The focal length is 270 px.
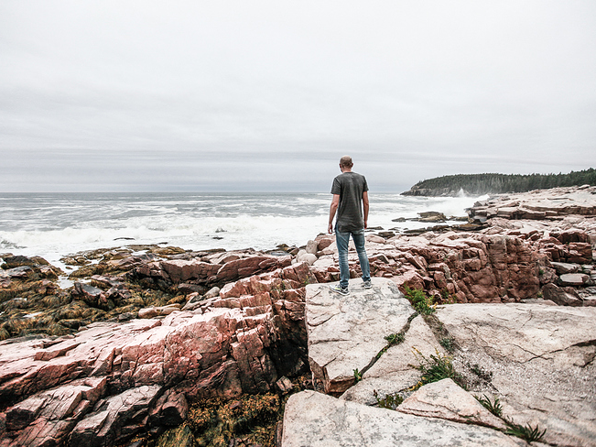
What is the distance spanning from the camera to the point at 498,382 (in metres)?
3.20

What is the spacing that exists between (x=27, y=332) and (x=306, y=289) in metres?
7.86

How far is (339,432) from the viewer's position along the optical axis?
2.54 metres

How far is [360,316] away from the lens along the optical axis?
466 centimetres

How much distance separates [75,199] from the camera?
71.1 m

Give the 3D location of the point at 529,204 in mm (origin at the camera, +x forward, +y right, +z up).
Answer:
(26010, 21470, 1718)

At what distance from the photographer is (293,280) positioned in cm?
773

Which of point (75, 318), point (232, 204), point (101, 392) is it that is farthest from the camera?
point (232, 204)

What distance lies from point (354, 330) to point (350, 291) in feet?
4.02

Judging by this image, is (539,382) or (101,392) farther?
(101,392)

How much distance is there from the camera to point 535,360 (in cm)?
338

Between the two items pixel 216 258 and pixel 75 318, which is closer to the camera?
pixel 75 318

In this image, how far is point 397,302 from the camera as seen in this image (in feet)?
16.4

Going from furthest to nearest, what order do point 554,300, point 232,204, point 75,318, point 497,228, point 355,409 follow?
point 232,204, point 497,228, point 554,300, point 75,318, point 355,409

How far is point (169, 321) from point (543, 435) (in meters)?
6.40

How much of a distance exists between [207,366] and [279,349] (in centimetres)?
153

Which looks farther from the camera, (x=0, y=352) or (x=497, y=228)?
(x=497, y=228)

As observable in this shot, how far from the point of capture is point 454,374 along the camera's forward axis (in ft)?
11.0

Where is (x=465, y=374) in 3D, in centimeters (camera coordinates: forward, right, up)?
(340, 205, -186)

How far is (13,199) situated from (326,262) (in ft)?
333

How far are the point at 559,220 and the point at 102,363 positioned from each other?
27667 millimetres

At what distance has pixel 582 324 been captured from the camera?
378cm

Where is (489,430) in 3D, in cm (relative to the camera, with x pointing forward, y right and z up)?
(242, 166, -181)
